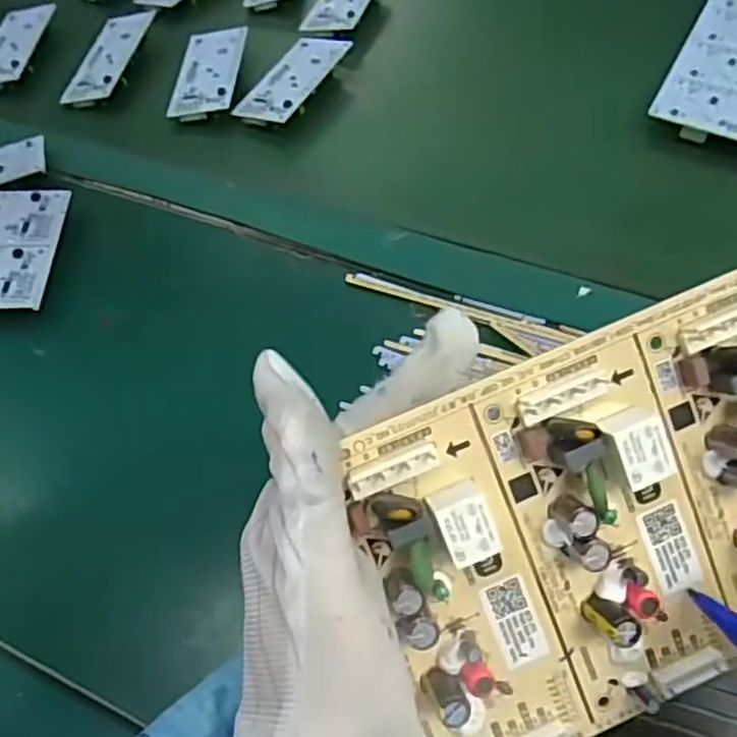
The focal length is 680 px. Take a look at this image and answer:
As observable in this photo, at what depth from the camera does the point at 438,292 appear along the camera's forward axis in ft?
1.479

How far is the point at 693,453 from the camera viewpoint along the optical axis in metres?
0.218

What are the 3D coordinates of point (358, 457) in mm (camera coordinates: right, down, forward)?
(-3, 27, 206)

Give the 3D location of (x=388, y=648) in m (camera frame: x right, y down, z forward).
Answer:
(0.006, 0.078, 0.190)

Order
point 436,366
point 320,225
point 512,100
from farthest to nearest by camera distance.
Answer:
1. point 512,100
2. point 320,225
3. point 436,366

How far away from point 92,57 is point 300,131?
22.3 cm

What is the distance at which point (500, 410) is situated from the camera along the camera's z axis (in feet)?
0.685

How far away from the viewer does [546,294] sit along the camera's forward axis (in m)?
0.444

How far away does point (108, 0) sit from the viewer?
0.696 m

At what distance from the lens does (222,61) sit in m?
0.591

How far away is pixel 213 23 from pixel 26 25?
0.175 metres

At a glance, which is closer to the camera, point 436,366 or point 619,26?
point 436,366

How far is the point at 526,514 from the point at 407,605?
0.047m

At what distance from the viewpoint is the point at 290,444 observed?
7.49 inches

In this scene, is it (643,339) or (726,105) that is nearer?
(643,339)

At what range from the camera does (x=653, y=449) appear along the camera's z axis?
20.0 cm

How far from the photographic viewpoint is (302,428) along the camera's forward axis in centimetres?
19.1

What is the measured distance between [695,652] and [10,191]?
1.738 ft

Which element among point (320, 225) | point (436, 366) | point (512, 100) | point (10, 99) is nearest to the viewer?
point (436, 366)

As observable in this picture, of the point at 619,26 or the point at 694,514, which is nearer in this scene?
the point at 694,514

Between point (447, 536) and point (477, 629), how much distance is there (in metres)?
0.042

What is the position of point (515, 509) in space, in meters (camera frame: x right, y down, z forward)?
(0.046, 0.044, 0.213)

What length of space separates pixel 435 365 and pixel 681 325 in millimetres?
79
